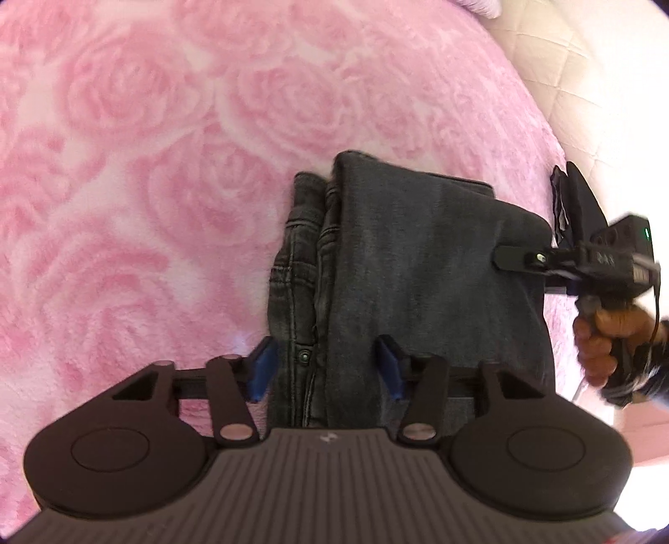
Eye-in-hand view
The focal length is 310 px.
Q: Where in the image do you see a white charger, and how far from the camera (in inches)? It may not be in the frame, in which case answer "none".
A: none
